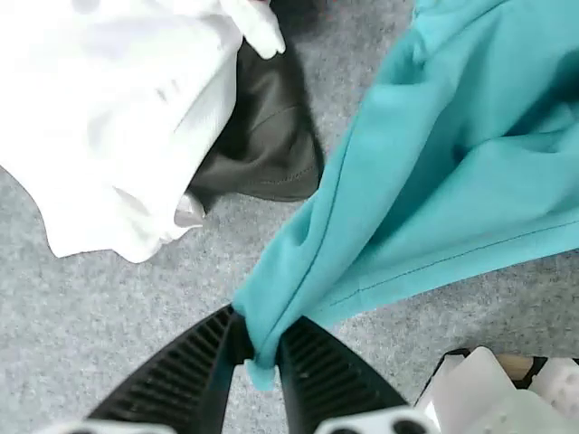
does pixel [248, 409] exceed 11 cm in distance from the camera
yes
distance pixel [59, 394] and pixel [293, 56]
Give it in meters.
0.304
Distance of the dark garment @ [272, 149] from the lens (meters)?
0.220
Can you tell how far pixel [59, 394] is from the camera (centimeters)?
32.0
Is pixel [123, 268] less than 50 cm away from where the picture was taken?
yes
